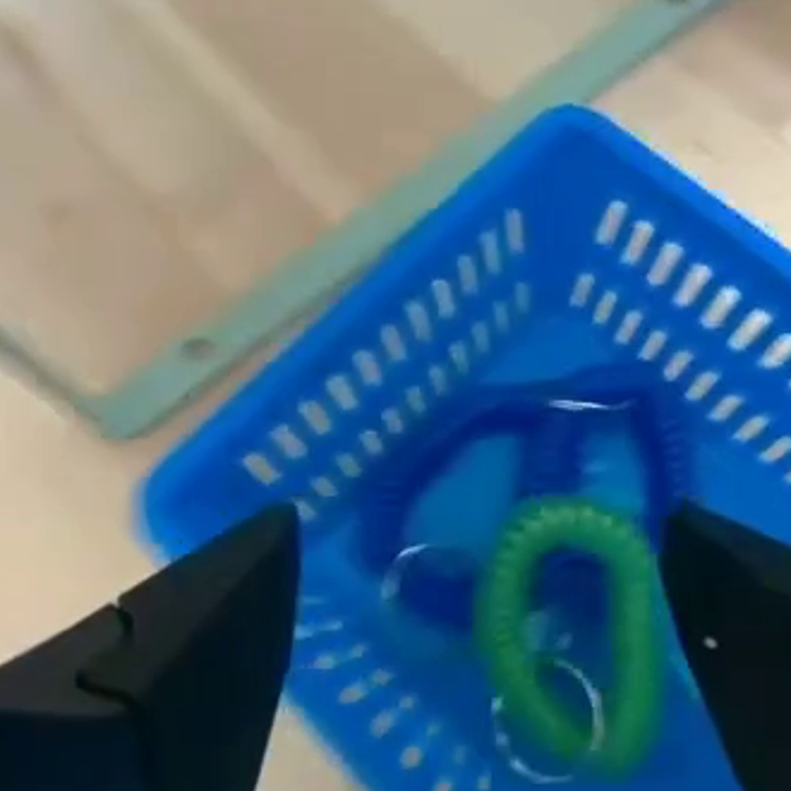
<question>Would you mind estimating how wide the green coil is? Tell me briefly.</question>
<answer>Around 1.4 inches, I'd say.</answer>
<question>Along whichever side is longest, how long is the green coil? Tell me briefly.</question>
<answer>around 2.1 inches</answer>
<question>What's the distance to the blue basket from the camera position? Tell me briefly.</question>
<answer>Its depth is about 6.9 inches.</answer>
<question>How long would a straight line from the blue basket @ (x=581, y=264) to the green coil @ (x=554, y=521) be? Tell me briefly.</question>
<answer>I get 2.4 inches.</answer>
